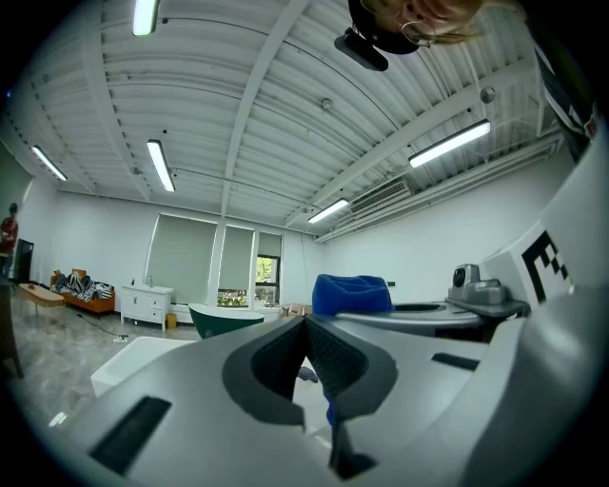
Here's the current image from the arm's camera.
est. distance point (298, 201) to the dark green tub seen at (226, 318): 2.39 metres
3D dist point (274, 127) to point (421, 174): 2.59 metres
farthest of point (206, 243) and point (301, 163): point (206, 243)
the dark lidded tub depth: not in view
